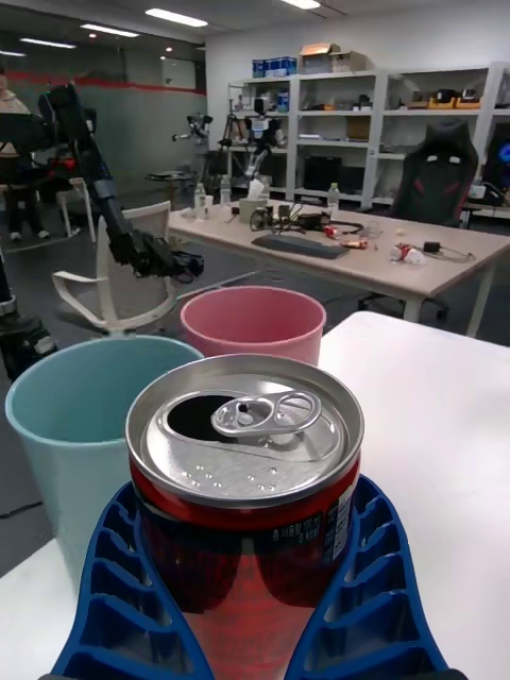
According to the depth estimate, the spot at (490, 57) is 533 centimeters from the camera.
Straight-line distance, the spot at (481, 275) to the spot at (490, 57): 356 centimeters.
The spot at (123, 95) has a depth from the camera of 682 centimeters.
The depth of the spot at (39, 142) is 59 centimeters.
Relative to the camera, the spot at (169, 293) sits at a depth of 214 centimeters.
